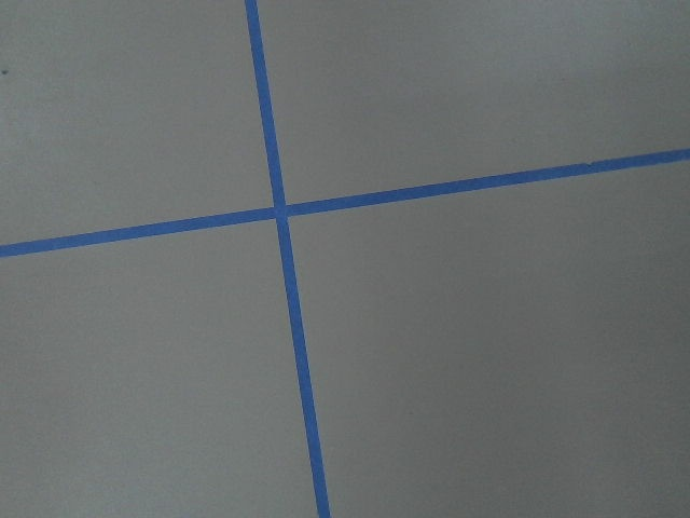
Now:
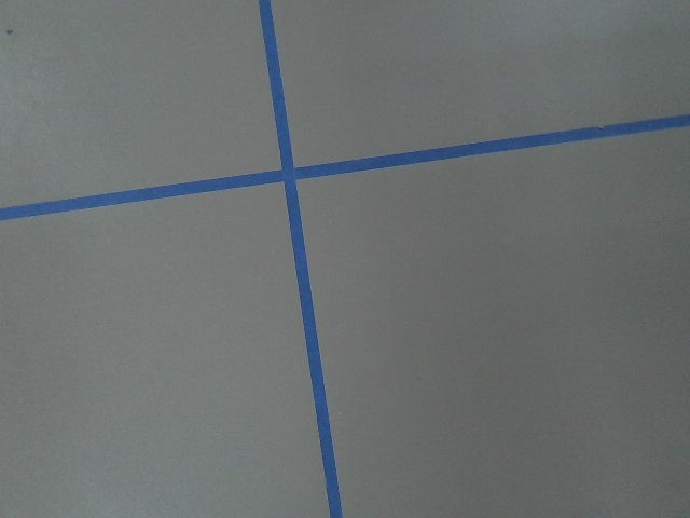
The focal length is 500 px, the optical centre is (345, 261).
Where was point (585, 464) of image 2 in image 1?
[576, 498]
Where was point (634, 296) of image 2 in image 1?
[623, 330]
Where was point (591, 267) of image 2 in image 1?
[580, 301]
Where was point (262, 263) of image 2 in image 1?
[254, 300]
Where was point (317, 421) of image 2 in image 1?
[309, 456]
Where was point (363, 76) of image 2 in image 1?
[354, 114]
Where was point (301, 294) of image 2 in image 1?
[293, 330]
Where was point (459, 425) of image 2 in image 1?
[451, 460]
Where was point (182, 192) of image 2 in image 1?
[175, 230]
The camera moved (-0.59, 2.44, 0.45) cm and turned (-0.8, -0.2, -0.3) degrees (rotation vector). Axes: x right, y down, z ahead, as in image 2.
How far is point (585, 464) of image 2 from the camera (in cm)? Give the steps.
Match in image 1: (576, 498)
Lens distortion: small
Without the rotation = (576, 498) rotated by (0.8, 0.2, 0.3) degrees = (575, 491)
Parallax in y = 491 - 464 = 27 px
Pixels from centre = 491 - 261 = 230 px
Depth = (focal length · move down - pixels from centre · move ahead) / parallax = (500 · 2.44 - 230 · 0.45) / 27 = (1220 - 103.5) / 27 = 1116.5 / 27 = 41.4 cm
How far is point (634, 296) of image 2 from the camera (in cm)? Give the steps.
Match in image 1: (623, 330)
Lens distortion: small
Without the rotation = (623, 330) rotated by (0.8, 0.2, 0.3) degrees = (624, 324)
Parallax in y = 324 - 296 = 28 px
Pixels from centre = 324 - 261 = 63 px
Depth = (focal length · move down - pixels from centre · move ahead) / parallax = (500 · 2.44 - 63 · 0.45) / 28 = (1220 - 28.35) / 28 = 1191.65 / 28 = 42.6 cm
